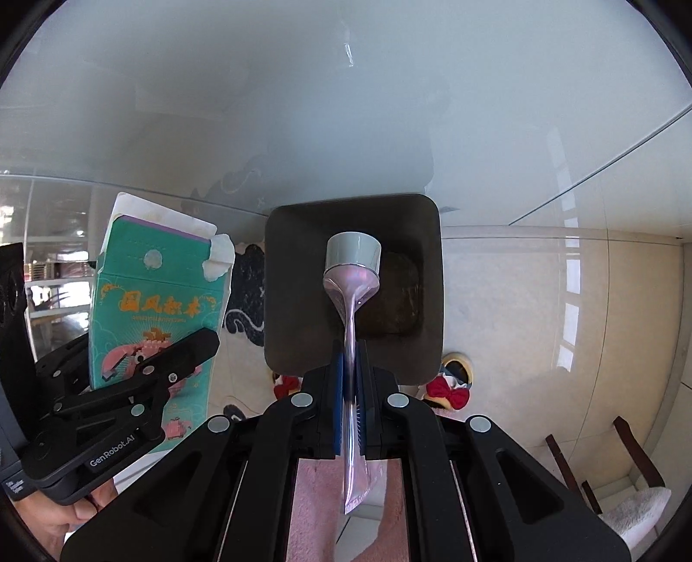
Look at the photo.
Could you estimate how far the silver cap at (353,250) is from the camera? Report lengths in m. Around 0.129 metres.
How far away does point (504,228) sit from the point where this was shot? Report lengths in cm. That's 53.8 centimetres.
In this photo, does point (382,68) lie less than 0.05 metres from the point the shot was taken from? No.
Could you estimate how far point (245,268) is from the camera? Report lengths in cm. The depth is 78.7 centimetres.
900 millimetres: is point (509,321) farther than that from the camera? No.
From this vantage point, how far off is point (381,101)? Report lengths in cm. I'd estimate 10.2 centimetres.
